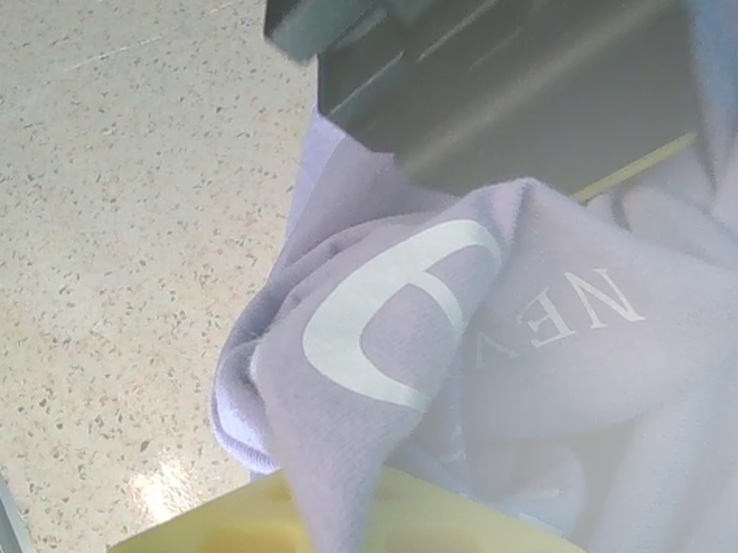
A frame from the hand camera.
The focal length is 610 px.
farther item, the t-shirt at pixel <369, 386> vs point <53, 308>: Point <53, 308>.
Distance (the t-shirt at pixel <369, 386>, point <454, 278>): 2.0 centimetres.
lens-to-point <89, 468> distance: 25.6 centimetres.
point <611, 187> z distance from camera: 13.8 centimetres.
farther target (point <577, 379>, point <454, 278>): Point <577, 379>.
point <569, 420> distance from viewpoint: 12.0 centimetres.
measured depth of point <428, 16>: 11.3 centimetres.
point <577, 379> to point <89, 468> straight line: 22.2 centimetres.
